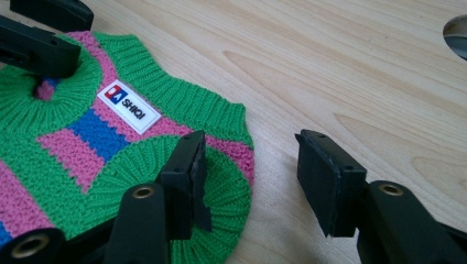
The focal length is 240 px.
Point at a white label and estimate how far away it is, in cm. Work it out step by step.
Location: (123, 101)
Endpoints: (119, 116), (138, 95)
Size in the image = sqrt((138 - 119)^2 + (116 - 95)^2) = 28 px
True size: about 1.4 cm
Distance = focal length * true size / size in the image = 240 * 1.4 / 28 = 12.0 cm
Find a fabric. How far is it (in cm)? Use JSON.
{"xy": [76, 156], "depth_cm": 9.8}
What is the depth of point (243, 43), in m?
0.154
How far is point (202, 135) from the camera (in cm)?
8.9
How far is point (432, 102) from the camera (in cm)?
12.5
